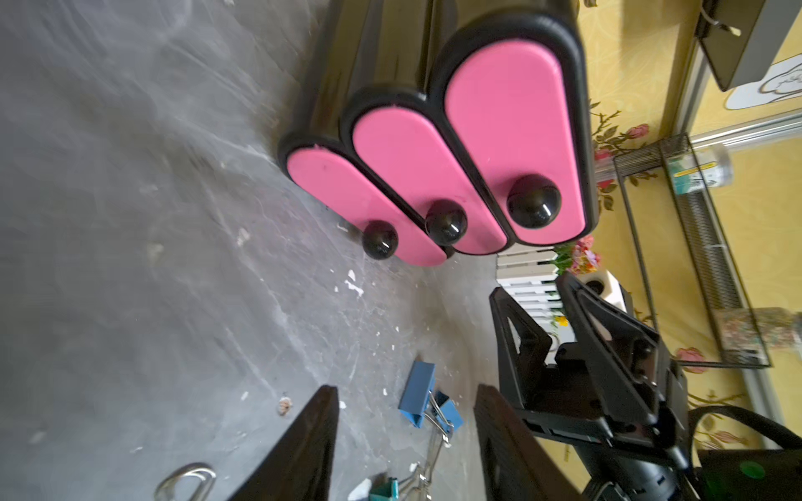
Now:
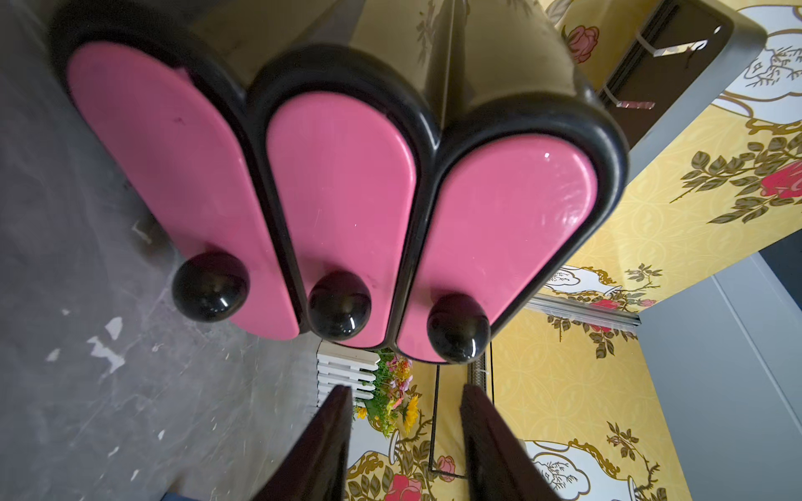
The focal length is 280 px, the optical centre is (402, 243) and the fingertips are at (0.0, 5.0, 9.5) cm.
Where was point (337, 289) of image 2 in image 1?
[440, 212]
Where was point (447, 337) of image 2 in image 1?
[525, 212]
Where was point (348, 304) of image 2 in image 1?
[448, 219]
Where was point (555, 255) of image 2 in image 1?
[569, 109]
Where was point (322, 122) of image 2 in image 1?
[373, 130]
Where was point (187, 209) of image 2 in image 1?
[353, 207]
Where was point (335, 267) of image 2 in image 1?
[433, 200]
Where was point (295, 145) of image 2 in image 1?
[370, 149]
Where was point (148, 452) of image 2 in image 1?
[394, 337]
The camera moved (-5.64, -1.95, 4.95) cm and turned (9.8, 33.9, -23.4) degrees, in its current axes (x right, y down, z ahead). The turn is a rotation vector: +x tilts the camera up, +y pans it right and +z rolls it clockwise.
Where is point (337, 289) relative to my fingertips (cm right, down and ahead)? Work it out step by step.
Same point in image 1: (440, 212)
Lens distortion: small
With the camera's turn undone = (440, 212) rotated by (-9.8, -33.9, 23.4) degrees = (269, 242)
Shift in x = 269 − 337 = -68 px
Pixels from centre = 269 − 402 = -133 px
Depth = (focal length × move right − pixels from centre × move ahead) ÷ shift = (280 × (-5.64) − (-133) × 4.95) ÷ (-68) = (-1579.2 − (-658.35)) ÷ (-68) = -920.85 ÷ (-68) = 13.5 cm
Right of the camera = (x − centre x) × depth ÷ focal length = (337 − 402) × 13.5 ÷ 280 = -3.1 cm
Down from the camera = (y − centre y) × depth ÷ focal length = (289 − 243) × 13.5 ÷ 280 = 2.2 cm
Offset = (right, down, depth) − fingertips = (-3.1, 2.2, 13.5) − (0.0, 5.0, 9.5) = (-3.1, -2.8, 4.0) cm
Between the fingers? no
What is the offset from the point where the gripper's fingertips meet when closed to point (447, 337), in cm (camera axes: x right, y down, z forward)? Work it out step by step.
Same point in image 1: (525, 212)
Lens distortion: small
With the camera's turn undone = (525, 212) rotated by (-9.8, -33.9, 23.4) degrees = (348, 276)
Shift in x = 348 − 447 = -99 px
Pixels from centre = 348 − 402 = -54 px
Depth = (focal length × move right − pixels from centre × move ahead) ÷ shift = (280 × (-5.64) − (-54) × 4.95) ÷ (-99) = (-1579.2 − (-267.3)) ÷ (-99) = -1311.9 ÷ (-99) = 13.3 cm
Right of the camera ≈ 2.1 cm
Down from the camera ≈ 4.2 cm
Offset = (right, down, depth) − fingertips = (2.1, 4.2, 13.3) − (0.0, 5.0, 9.5) = (2.1, -0.8, 3.8) cm
Between the fingers? no
